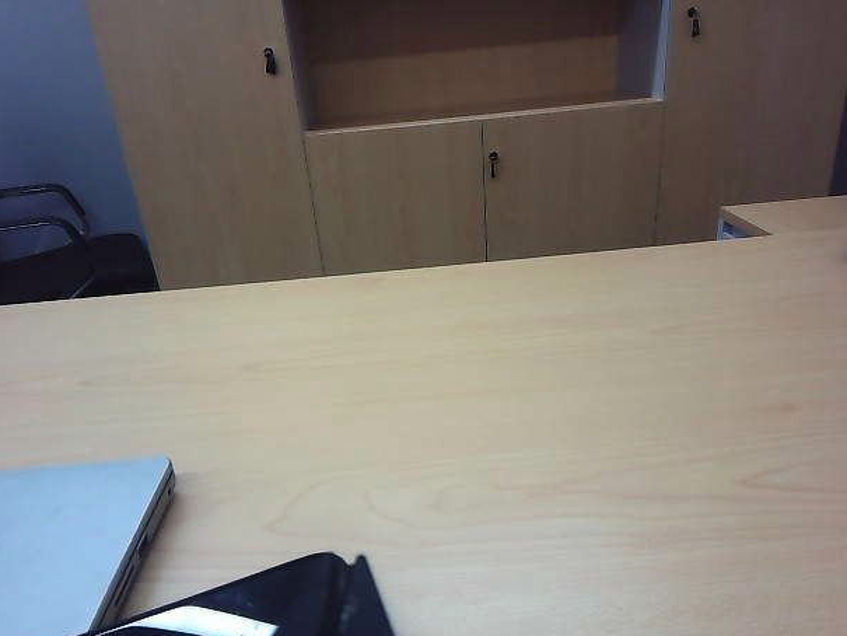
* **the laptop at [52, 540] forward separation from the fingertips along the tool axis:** 0.162 metres
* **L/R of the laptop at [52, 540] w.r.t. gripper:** Left
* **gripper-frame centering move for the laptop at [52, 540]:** 0.179 metres left, 0.184 metres down
